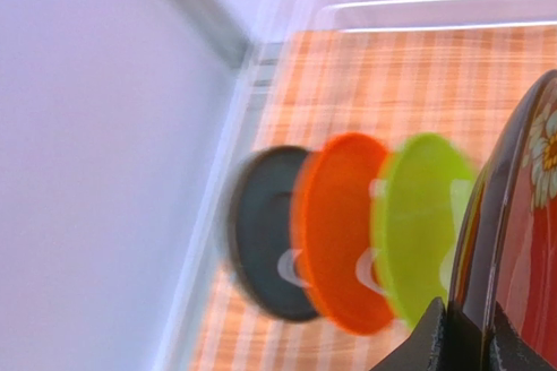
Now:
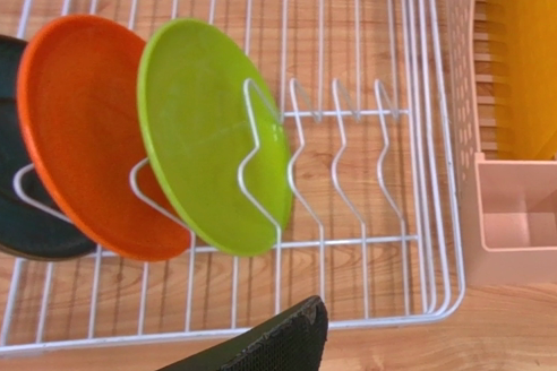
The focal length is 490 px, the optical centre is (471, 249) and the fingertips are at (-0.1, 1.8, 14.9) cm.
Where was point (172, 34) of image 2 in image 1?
[414, 149]
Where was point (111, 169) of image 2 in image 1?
[348, 253]
